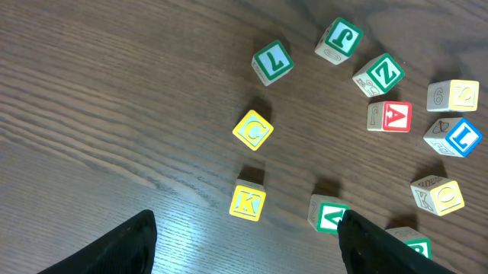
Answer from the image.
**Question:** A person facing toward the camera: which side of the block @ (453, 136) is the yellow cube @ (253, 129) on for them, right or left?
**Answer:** right

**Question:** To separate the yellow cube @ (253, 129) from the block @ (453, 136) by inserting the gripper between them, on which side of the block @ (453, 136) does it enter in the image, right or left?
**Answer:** left

